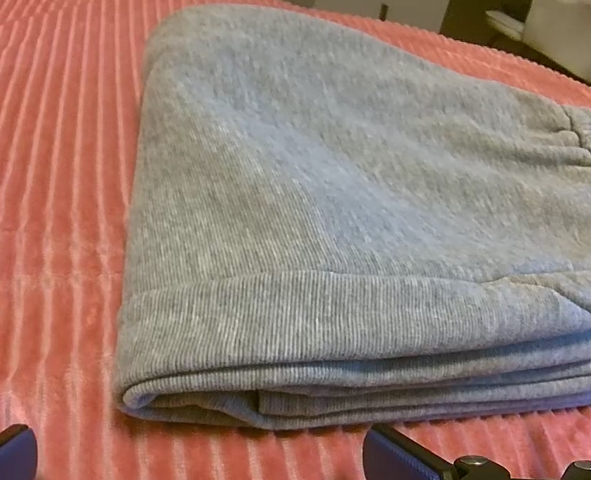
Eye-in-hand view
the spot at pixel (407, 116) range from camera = 10.2 inches
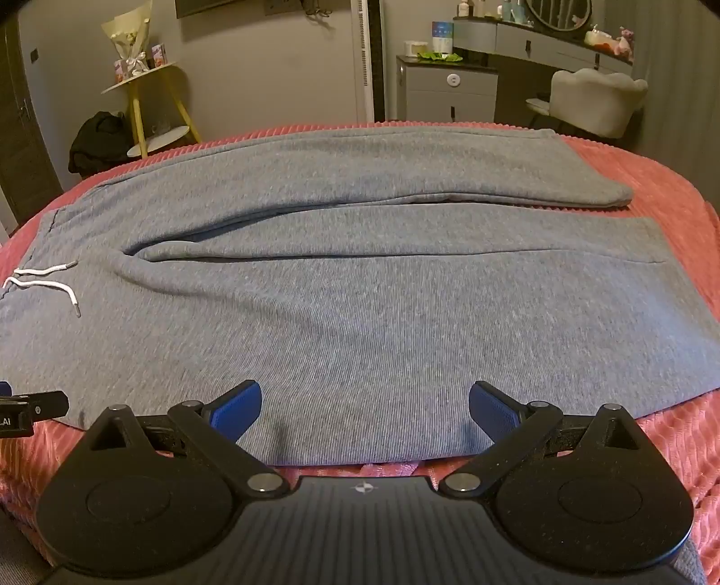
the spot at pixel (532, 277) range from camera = 9.6 inches
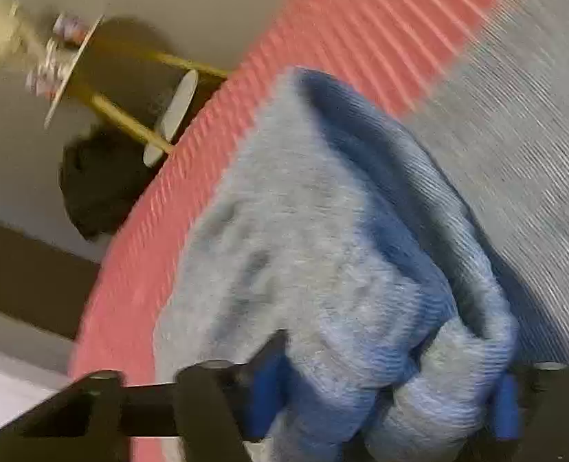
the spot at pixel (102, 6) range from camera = 67.0 inches
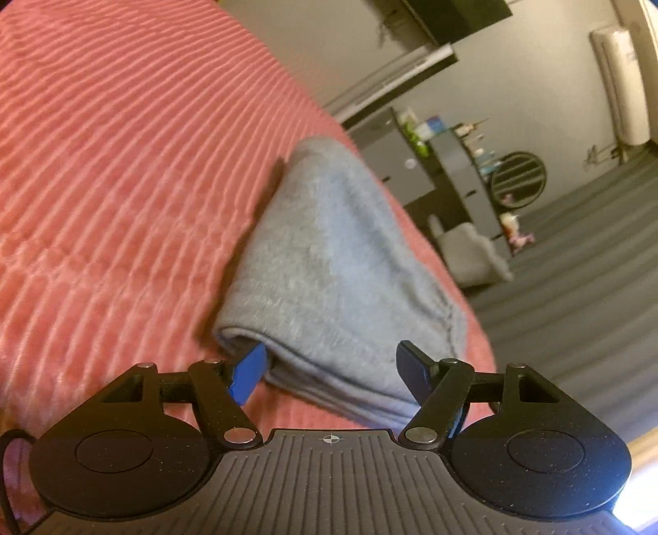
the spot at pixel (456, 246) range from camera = 62.0 inches
